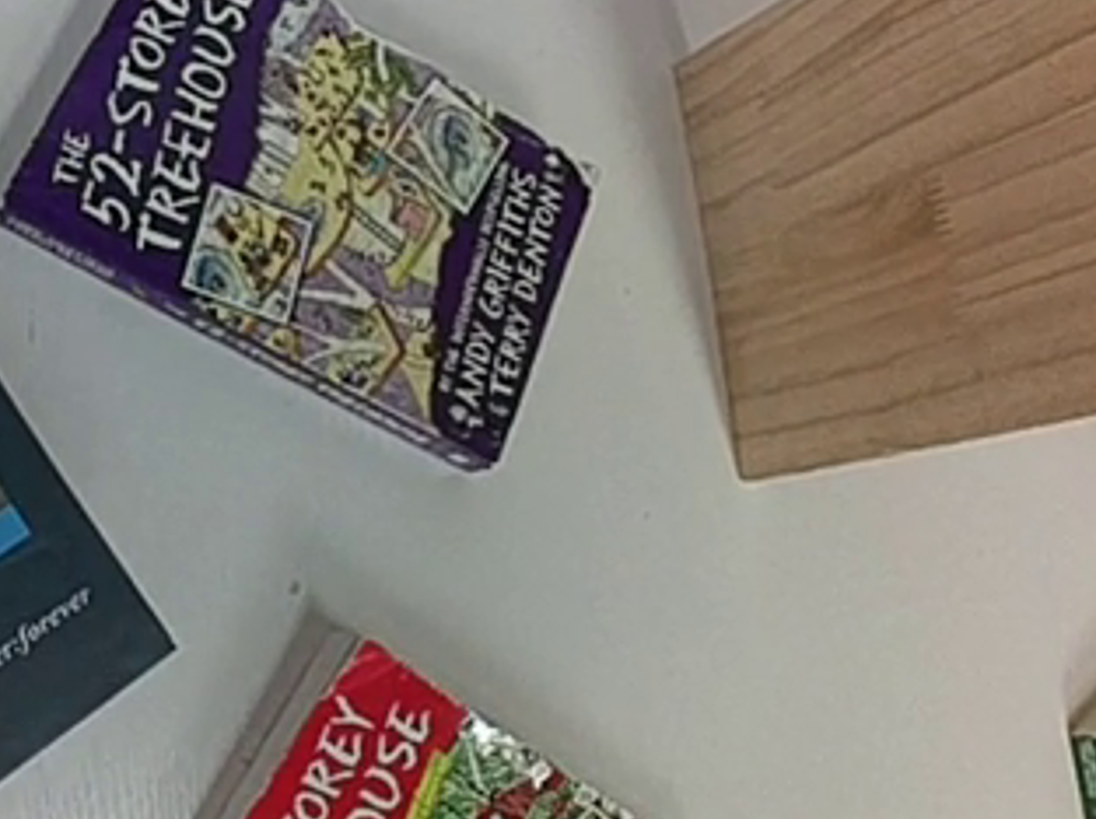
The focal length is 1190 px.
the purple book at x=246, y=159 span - 0.19 meters
